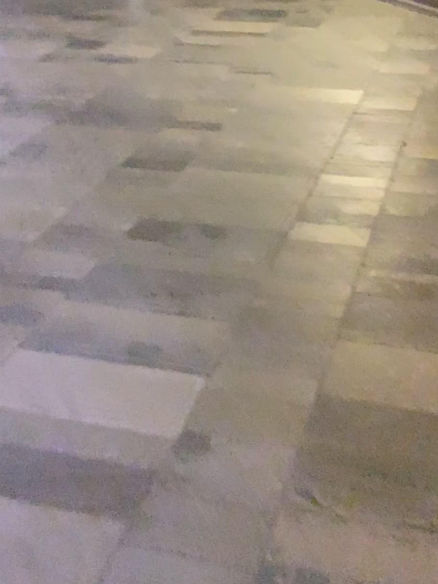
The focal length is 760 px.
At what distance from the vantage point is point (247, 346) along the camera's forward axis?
223 centimetres

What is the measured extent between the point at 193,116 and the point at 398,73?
4.32 ft

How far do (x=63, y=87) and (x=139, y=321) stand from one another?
2525mm

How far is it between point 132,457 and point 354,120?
2.39 meters

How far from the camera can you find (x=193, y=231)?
2.84m

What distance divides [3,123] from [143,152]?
3.05 feet

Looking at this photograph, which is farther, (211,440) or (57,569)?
(211,440)

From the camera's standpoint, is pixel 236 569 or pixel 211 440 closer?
pixel 236 569

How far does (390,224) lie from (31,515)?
5.40 feet

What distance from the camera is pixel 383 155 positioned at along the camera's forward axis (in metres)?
3.33

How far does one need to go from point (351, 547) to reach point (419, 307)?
932 millimetres

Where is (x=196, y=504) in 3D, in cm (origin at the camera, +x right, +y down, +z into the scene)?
(-5, 47, 174)

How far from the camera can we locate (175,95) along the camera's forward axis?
4.21 meters

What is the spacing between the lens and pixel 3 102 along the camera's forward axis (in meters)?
4.31

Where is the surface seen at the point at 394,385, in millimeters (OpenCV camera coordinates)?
(467, 250, 2029)

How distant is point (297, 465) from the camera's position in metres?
1.81

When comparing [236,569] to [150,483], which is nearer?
[236,569]

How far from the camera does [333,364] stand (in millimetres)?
2124

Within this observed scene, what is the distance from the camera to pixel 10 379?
85.8 inches

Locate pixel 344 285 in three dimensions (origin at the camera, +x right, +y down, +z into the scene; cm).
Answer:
(41, -2, 246)

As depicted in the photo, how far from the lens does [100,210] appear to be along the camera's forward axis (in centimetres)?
304
